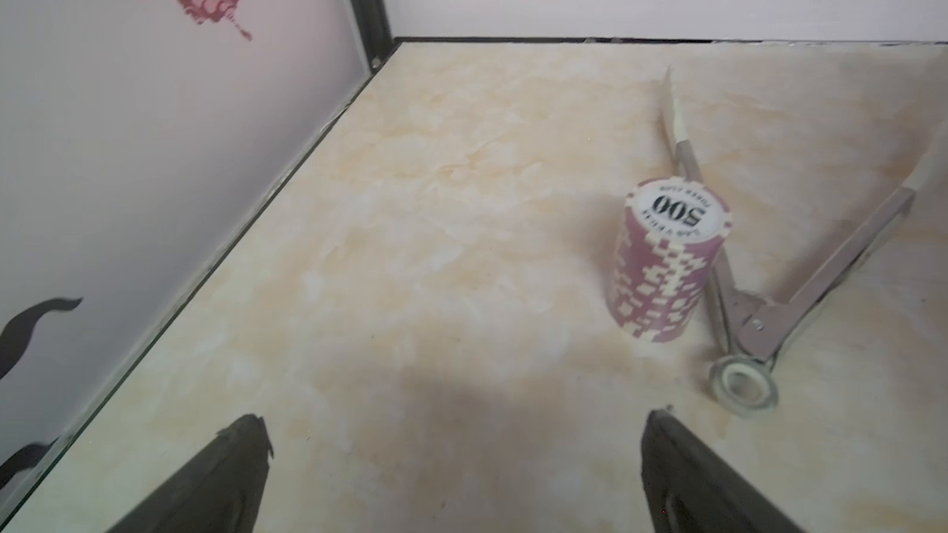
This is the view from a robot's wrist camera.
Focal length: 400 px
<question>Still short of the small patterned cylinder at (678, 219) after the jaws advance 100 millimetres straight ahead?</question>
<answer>Nope</answer>
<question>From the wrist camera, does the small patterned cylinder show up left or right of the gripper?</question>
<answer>Right</answer>
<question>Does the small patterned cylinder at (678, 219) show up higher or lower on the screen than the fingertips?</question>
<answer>Higher</answer>
